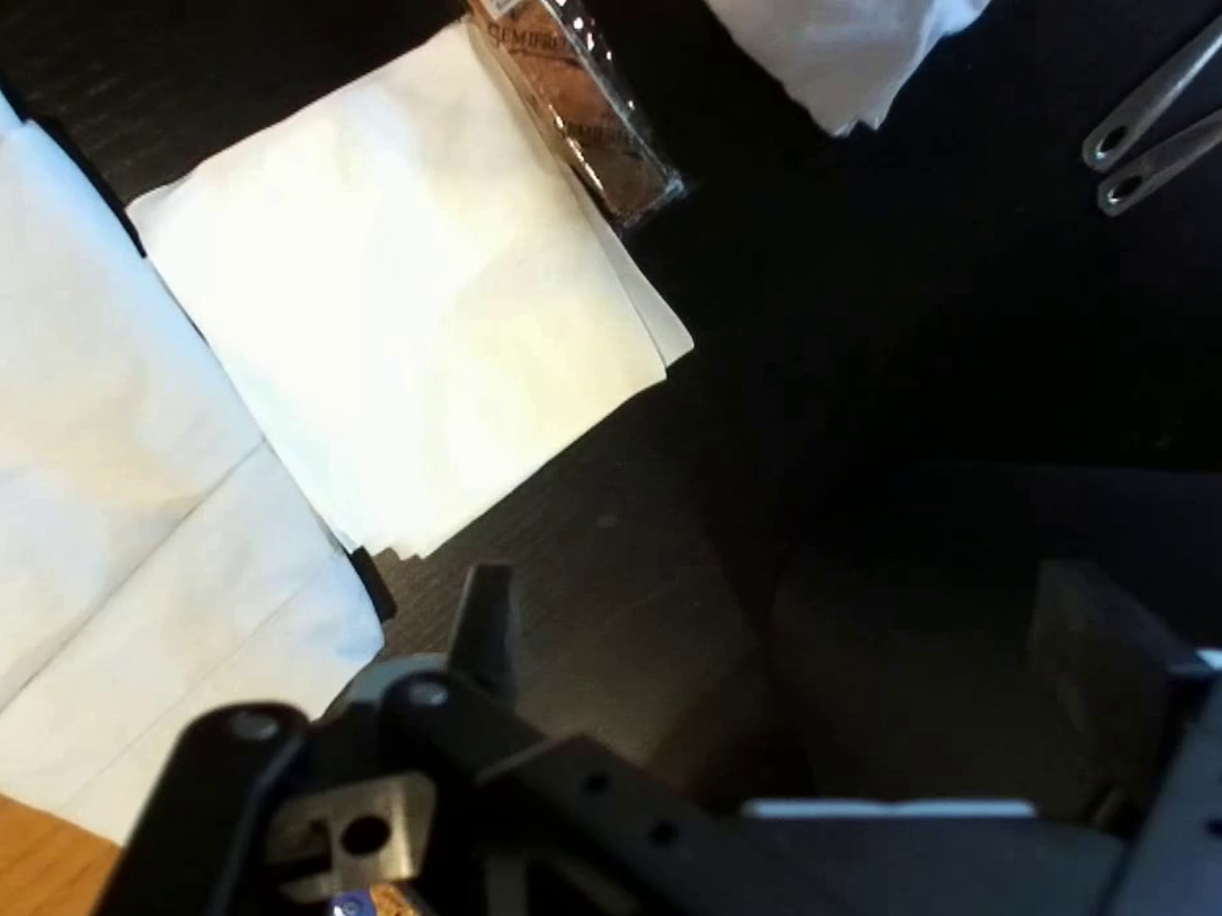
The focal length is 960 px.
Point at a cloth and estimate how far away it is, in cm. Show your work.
Location: (381, 244)
Opposite edges: (285, 121), (536, 469)
Size in the image = sqrt((536 - 285)^2 + (469 - 121)^2) = 429 px
Actual size: about 17.6 cm
Depth = focal length * actual size / size in the image = 960 * 17.6 / 429 = 39.4 cm
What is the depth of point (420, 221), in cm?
40.2
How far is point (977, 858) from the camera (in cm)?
9.0
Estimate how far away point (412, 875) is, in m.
0.116
